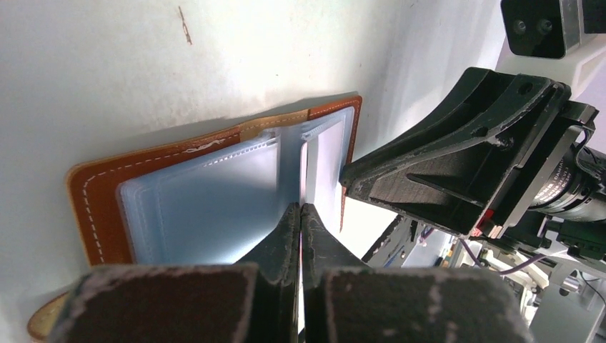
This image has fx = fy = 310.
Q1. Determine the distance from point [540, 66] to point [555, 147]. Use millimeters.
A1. about 64 mm

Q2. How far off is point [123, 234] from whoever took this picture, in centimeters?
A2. about 9.8 cm

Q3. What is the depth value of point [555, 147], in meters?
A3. about 0.171 m

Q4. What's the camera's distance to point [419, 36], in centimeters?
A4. about 24.1 cm

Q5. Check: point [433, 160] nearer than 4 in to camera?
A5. no

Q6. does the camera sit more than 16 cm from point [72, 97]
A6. no

